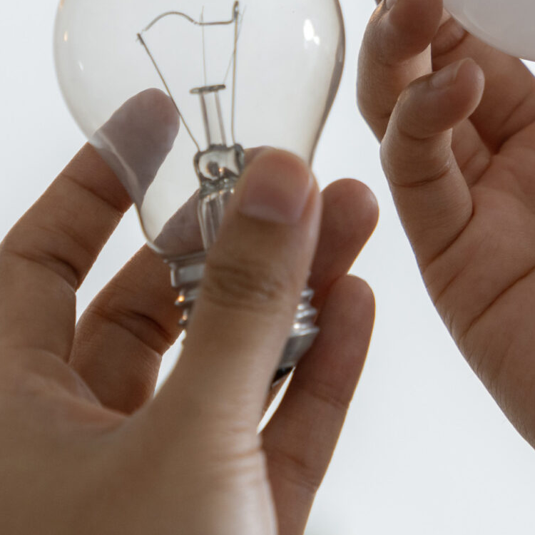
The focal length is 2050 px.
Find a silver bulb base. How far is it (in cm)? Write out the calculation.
Location: (297, 332)
Opposite edges: (171, 277), (312, 345)
Size in pixels = sqrt((312 - 171)^2 + (345 - 277)^2) = 157 px
Actual size ≈ 3.1 cm
Distance = focal length * actual size / size in pixels = 2050 * 3.1 / 157 = 40.5 cm
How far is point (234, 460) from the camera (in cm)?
37.8
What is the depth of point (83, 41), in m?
0.422
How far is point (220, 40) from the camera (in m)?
0.422
